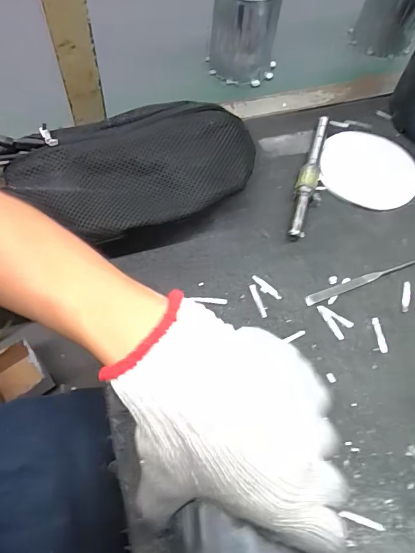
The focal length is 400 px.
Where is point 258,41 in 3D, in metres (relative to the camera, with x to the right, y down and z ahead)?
(0.070, -0.323, 0.541)

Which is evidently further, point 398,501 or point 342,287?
point 342,287

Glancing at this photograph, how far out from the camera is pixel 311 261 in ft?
1.415

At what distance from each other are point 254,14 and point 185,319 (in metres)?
0.461

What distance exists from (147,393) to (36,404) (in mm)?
331

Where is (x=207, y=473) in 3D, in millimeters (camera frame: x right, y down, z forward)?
(0, 99, 204)

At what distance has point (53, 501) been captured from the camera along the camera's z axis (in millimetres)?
388

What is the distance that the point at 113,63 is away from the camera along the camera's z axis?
0.720 m

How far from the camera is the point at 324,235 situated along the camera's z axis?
1.473ft

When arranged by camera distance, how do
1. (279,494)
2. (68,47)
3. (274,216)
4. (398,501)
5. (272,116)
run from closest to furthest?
(279,494) < (398,501) < (68,47) < (274,216) < (272,116)

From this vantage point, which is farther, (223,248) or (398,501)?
(223,248)

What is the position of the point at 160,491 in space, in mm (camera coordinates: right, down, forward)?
(-27, 122, 228)

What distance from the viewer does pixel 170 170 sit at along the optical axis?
0.397 meters

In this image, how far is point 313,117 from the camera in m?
0.533

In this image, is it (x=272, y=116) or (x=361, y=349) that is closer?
(x=361, y=349)

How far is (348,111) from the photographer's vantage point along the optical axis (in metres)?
0.556

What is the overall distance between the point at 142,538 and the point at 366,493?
18.4 cm

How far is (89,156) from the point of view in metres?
0.389

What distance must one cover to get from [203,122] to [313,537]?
0.364 meters

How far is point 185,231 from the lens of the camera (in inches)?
16.61

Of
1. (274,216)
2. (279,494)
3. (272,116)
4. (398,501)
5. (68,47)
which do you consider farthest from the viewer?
(272,116)

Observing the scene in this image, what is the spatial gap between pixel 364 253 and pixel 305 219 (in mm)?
73

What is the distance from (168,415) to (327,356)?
234 mm
